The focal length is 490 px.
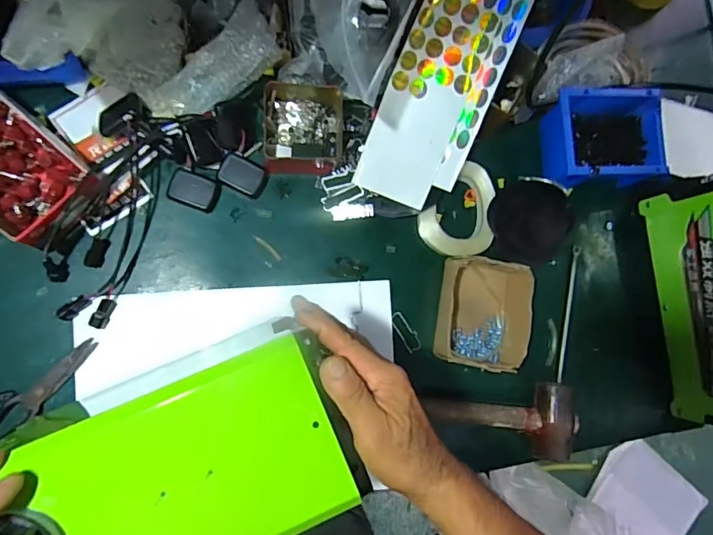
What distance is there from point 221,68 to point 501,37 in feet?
1.11

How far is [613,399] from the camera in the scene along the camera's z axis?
27.22 inches

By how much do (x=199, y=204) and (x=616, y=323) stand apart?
592mm

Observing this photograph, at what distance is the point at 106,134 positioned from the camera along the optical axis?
24.00 inches

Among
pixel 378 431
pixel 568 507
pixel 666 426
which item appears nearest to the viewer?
pixel 378 431

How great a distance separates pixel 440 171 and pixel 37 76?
0.51m

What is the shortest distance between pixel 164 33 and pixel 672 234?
68.2 cm

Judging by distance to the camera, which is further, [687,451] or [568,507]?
[687,451]

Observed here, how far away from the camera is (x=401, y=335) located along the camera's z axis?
65.1 centimetres

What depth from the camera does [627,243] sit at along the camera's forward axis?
27.65 inches

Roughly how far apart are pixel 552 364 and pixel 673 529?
1.22 metres

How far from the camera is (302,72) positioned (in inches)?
24.95

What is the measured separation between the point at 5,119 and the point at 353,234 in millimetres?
439

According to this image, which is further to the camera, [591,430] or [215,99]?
[591,430]

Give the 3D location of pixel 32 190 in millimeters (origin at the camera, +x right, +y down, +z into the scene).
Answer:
(-388, -91, 579)

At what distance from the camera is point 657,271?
26.77 inches

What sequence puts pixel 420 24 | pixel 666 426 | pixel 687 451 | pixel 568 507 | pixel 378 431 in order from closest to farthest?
pixel 378 431 → pixel 420 24 → pixel 666 426 → pixel 568 507 → pixel 687 451

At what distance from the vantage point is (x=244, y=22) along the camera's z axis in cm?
57.1

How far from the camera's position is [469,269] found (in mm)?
669

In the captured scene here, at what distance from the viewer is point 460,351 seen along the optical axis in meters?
0.65

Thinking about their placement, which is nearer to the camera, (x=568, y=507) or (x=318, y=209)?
(x=318, y=209)

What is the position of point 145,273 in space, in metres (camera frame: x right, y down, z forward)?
(-0.266, 0.008, 0.609)

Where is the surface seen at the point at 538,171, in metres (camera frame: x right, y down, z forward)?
(0.257, -0.135, 0.708)
